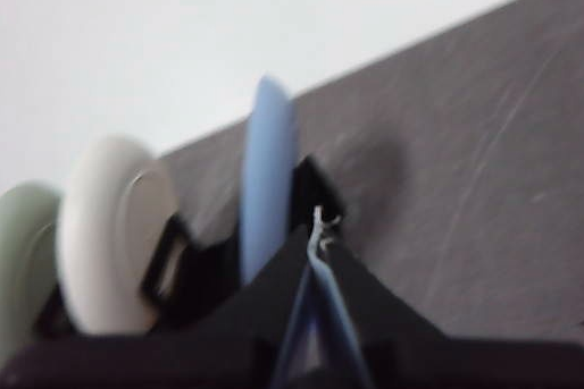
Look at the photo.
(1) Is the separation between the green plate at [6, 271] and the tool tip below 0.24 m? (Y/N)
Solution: N
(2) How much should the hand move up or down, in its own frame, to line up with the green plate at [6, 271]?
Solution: down 0.200 m
